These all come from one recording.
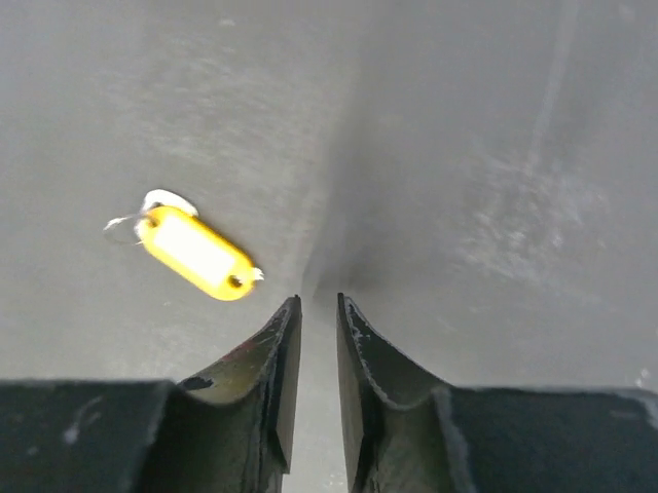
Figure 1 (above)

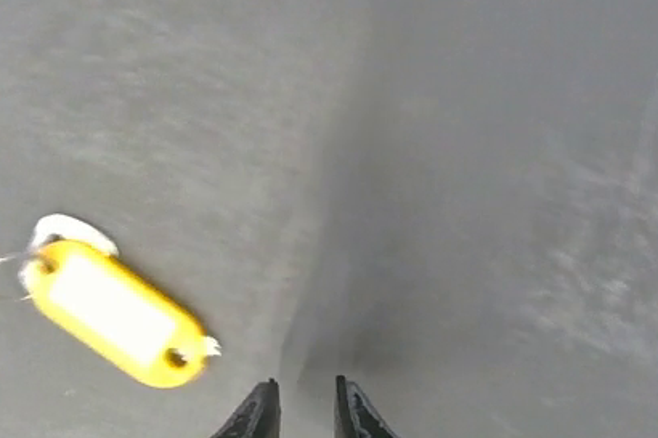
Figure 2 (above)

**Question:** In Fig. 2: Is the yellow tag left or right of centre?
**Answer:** Left.

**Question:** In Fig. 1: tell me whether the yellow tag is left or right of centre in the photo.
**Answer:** Left.

